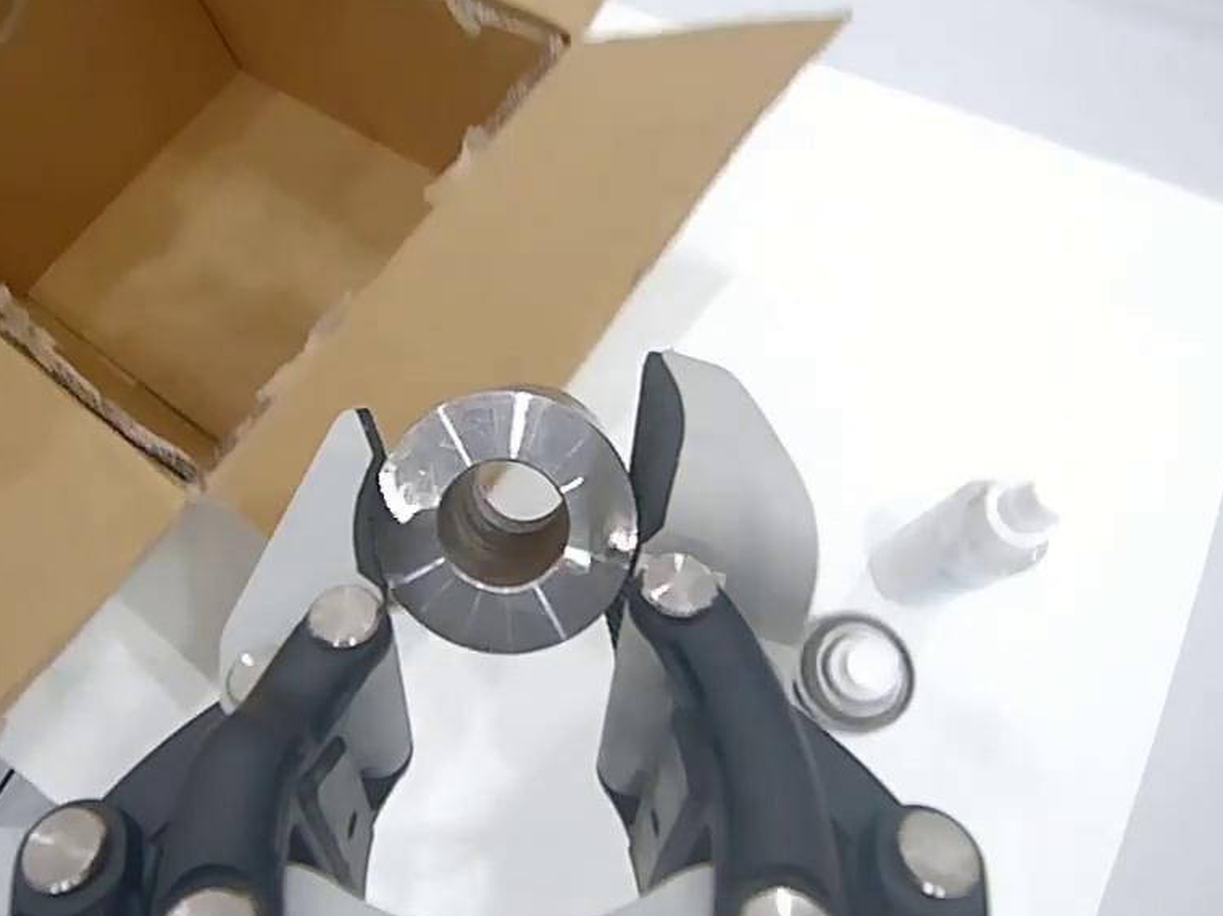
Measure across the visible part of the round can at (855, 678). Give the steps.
True size ≈ 3.9 cm
Edges: (850, 729), (862, 617)
Size in pixels = sqrt((862 - 850)^2 + (729 - 617)^2) = 113 px
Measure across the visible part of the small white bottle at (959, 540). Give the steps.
True size ≈ 3.7 cm
Edges: (939, 500), (983, 586)
Size in pixels = sqrt((983 - 939)^2 + (586 - 500)^2) = 97 px
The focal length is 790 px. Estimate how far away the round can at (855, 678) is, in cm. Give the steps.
Depth = focal length * true size / size in pixels = 790 * 3.9 / 113 = 27.3 cm
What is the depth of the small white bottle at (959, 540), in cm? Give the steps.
Depth = focal length * true size / size in pixels = 790 * 3.7 / 97 = 30.1 cm
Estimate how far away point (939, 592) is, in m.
0.346
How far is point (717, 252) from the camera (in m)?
0.452
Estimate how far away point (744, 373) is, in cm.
42.2
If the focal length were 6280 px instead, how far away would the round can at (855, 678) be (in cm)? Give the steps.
Depth = focal length * true size / size in pixels = 6280 * 3.9 / 113 = 216.7 cm
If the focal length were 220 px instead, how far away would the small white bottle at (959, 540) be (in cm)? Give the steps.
Depth = focal length * true size / size in pixels = 220 * 3.7 / 97 = 8.4 cm
